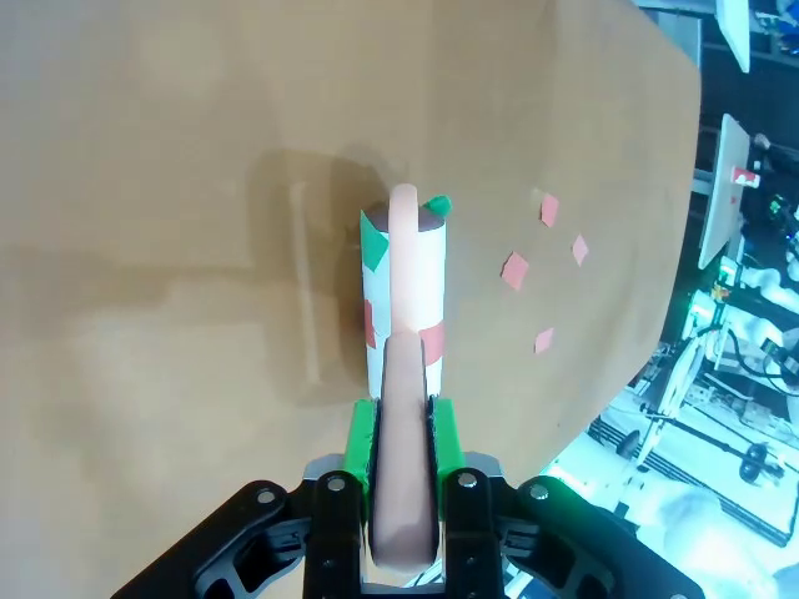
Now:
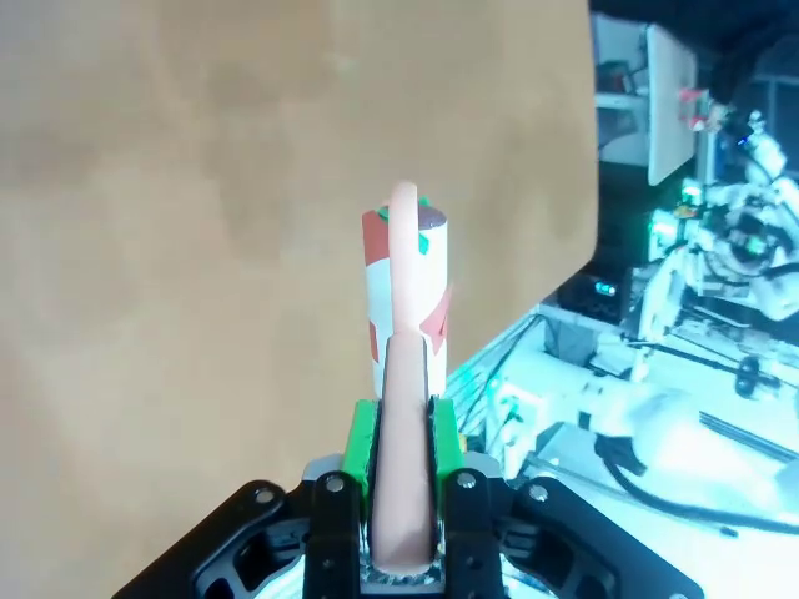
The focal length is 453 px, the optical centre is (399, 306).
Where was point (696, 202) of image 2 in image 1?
[730, 282]
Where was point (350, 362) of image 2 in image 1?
hidden
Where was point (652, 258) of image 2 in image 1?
[685, 337]
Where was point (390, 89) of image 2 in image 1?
[567, 225]
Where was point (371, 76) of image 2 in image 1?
[557, 213]
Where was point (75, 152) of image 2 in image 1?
[277, 304]
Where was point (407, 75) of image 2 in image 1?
[581, 209]
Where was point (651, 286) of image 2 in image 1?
[678, 362]
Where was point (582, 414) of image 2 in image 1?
[621, 505]
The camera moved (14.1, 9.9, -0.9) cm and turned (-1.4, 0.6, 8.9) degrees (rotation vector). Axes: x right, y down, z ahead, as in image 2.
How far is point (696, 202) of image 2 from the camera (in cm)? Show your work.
In image 1: (730, 282)
Lens distortion: too large to triangulate
Depth ~ 202.3 cm
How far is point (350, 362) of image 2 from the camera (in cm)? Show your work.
In image 1: hidden, so can't triangulate
Depth ~ 43.8 cm
